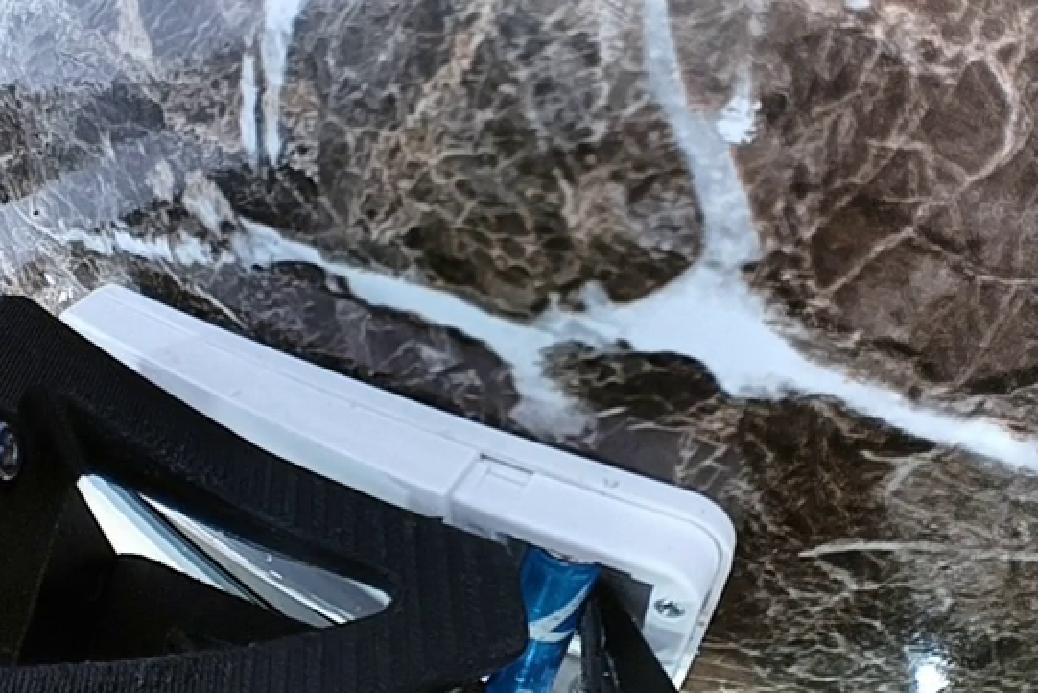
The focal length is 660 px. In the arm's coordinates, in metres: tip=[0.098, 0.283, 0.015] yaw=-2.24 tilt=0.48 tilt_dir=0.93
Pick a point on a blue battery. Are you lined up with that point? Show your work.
Blue battery: pixel (534, 670)
Where the gripper would land: (536, 565)
Error right in the picture ≈ 0.008 m
Error up in the picture ≈ -0.001 m
Picture right, in the arm's axes = (cos(yaw), sin(yaw)) = (cos(-2.24), sin(-2.24)) = (-0.620, -0.784)
Picture up, in the arm's axes = (-sin(yaw), cos(yaw)) = (0.784, -0.620)
Move = error right × picture right + error up × picture up = 0.008 × (-0.620, -0.784) + (-0.001) × (0.784, -0.620) = (-0.006, -0.006) m
Target = tip + move = (0.098, 0.283) + (-0.006, -0.006) = (0.092, 0.277) m
Distance to move = √((-0.006)² + (-0.006)²) = 0.008 m
Lined up (within 0.02 m)? 0.008 < 0.02, so yes
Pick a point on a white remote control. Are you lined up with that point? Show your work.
White remote control: pixel (388, 434)
Where the gripper would land: (536, 565)
Error right in the picture ≈ -0.020 m
Error up in the picture ≈ 0.028 m
Picture right, in the arm's axes = (cos(yaw), sin(yaw)) = (cos(-2.24), sin(-2.24)) = (-0.620, -0.784)
Picture up, in the arm's axes = (-sin(yaw), cos(yaw)) = (0.784, -0.620)
Move = error right × picture right + error up × picture up = -0.020 × (-0.620, -0.784) + 0.028 × (0.784, -0.620) = (0.034, -0.002) m
Target = tip + move = (0.098, 0.283) + (0.034, -0.002) = (0.132, 0.281) m
Distance to move = √(0.034² + (-0.002)²) = 0.034 m
Lined up (within 0.02 m)? 0.034 ≥ 0.02, so no
